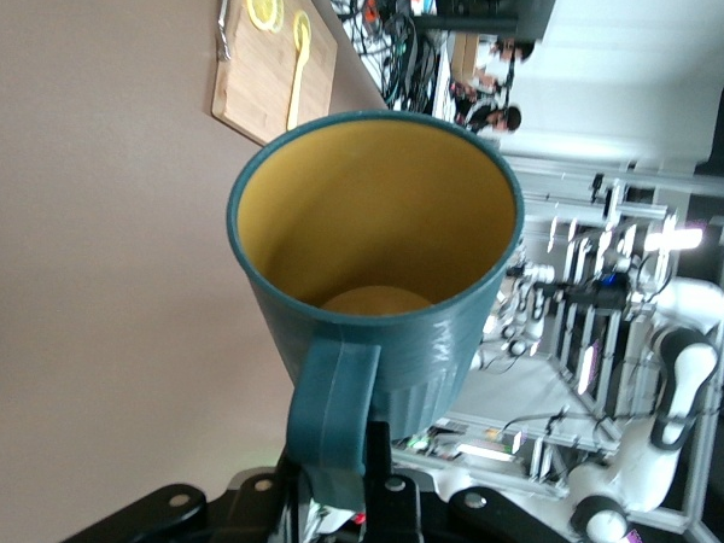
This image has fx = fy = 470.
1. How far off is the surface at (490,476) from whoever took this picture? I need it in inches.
Approx. 48.1 in.
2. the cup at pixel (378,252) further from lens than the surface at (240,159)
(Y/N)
N.
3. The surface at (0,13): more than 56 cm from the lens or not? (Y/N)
N.
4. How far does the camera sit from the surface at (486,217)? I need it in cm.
Approx. 15.1 cm.
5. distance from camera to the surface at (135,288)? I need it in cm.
Approx. 45.8 cm.
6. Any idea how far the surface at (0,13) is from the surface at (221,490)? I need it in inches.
Approx. 24.8 in.
